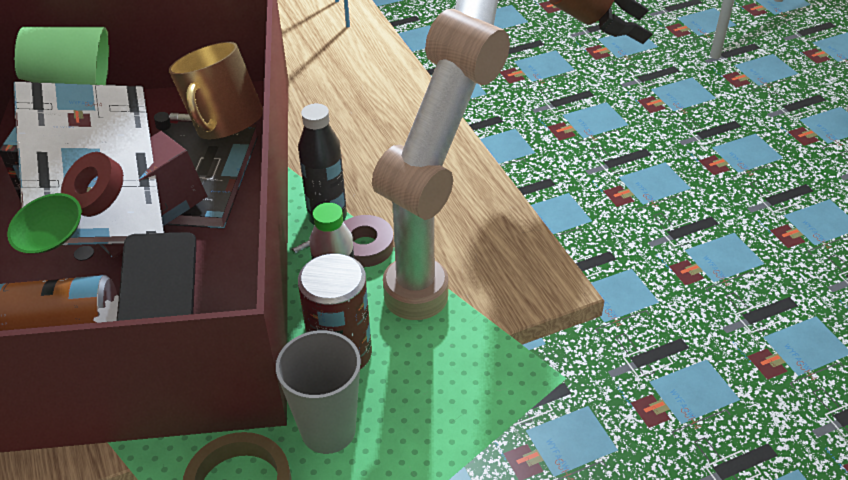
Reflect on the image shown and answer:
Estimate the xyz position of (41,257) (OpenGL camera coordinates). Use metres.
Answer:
(-0.449, -0.021, -1.081)

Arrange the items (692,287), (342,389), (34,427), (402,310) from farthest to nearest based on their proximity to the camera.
(692,287), (402,310), (34,427), (342,389)

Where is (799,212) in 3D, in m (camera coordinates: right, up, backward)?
(0.835, 0.061, -2.046)

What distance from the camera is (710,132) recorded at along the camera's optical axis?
2.253 m

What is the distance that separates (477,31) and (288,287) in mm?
376

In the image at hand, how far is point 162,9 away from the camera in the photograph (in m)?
1.234

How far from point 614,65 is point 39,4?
1619 mm

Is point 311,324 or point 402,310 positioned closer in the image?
point 311,324

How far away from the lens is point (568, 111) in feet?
7.615

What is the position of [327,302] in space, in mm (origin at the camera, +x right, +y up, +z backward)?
(-91, -59, -870)

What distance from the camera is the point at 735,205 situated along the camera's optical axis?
2065mm

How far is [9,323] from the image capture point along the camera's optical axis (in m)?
0.944

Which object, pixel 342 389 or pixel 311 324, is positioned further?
pixel 311 324

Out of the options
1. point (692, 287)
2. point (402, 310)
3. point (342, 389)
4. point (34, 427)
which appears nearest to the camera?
point (342, 389)

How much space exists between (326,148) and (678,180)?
51.05 inches

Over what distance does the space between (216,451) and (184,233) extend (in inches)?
9.56

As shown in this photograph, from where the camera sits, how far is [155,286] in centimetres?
94.2

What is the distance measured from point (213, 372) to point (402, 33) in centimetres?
188.6

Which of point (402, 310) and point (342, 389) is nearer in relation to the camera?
point (342, 389)

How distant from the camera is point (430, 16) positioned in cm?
265.0

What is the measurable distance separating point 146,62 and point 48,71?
184 mm

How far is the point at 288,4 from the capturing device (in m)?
1.486

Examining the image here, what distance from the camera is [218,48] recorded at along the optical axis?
3.924 ft
